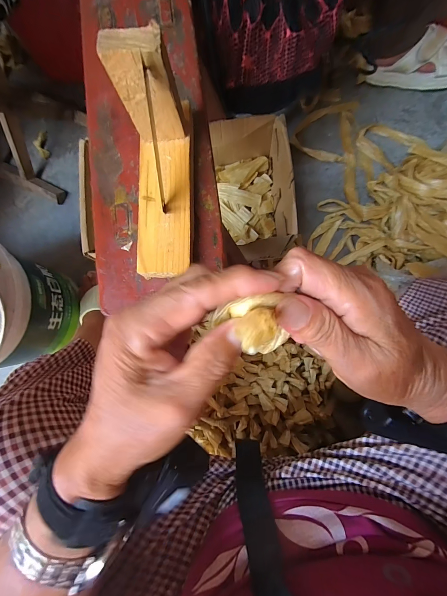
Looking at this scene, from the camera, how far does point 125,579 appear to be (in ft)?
0.781

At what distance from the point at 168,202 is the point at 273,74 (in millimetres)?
287

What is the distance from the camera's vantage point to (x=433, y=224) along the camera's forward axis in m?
0.553

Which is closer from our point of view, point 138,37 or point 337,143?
point 138,37

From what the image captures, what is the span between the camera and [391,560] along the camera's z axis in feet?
0.705

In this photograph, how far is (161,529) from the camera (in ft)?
0.870

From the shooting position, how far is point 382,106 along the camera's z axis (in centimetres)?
71.8

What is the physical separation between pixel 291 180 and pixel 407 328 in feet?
1.125

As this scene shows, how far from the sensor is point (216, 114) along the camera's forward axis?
434 mm

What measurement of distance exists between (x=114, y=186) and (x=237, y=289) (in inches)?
7.91

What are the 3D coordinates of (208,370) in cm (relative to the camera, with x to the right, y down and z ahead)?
(-0.7, 3.5, 13.0)

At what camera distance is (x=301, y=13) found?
32.8cm

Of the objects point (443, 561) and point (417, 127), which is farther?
point (417, 127)

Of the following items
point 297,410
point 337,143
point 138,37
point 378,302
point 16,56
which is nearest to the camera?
point 378,302

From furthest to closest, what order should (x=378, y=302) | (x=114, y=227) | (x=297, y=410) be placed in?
(x=297, y=410), (x=114, y=227), (x=378, y=302)

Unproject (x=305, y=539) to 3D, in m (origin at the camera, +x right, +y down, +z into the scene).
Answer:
(0.069, 0.204, 0.230)

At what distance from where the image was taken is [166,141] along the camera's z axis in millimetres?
240

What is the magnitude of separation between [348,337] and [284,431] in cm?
41.9

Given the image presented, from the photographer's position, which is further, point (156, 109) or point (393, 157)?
point (393, 157)

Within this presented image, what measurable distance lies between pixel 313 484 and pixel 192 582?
0.145 metres

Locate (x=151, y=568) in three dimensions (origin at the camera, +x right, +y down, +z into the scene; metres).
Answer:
(-0.066, 0.248, 0.250)

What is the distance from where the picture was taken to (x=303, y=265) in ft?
0.458
